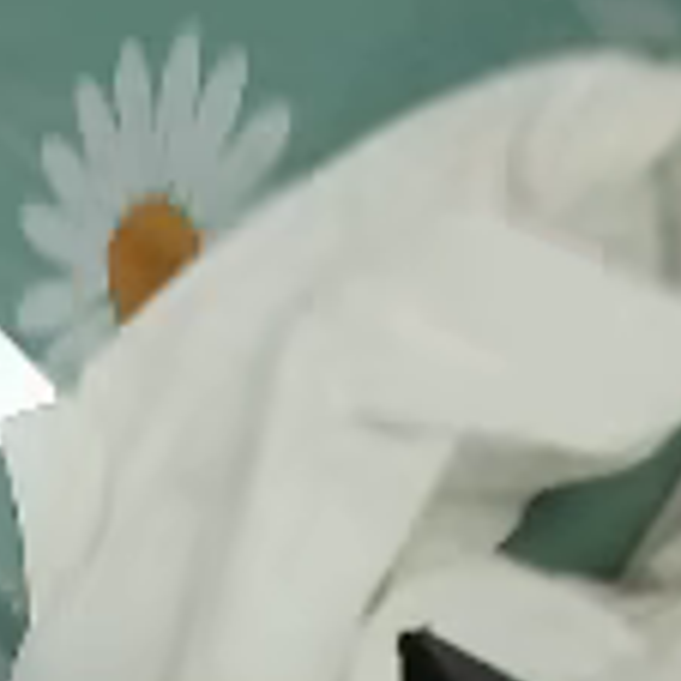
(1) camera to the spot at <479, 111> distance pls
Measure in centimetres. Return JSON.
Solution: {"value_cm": 32.1}
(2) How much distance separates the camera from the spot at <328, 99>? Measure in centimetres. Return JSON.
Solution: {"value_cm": 36.0}
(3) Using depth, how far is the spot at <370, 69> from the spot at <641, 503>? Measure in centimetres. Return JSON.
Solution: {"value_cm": 12.5}
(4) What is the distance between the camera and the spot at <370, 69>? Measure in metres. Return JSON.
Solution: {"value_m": 0.353}
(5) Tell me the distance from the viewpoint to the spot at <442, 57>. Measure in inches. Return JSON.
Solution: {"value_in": 13.4}
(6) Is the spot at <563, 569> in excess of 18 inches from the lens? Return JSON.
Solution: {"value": false}
